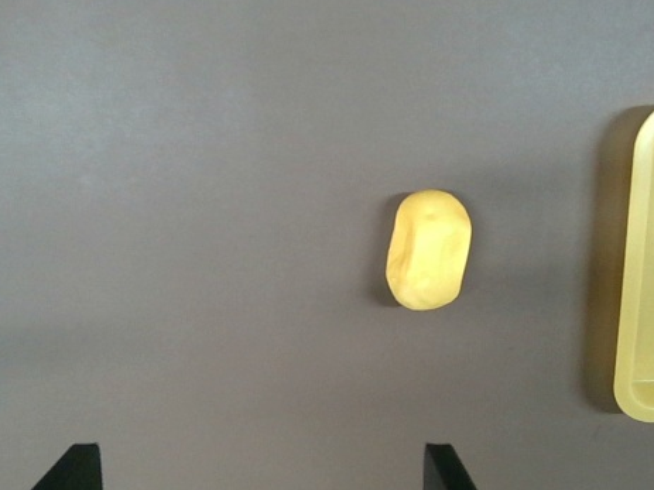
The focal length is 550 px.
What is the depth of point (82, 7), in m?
0.412
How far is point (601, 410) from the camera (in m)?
0.482
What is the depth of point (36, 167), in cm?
44.0
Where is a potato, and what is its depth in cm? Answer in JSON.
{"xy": [430, 252], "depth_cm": 41.7}
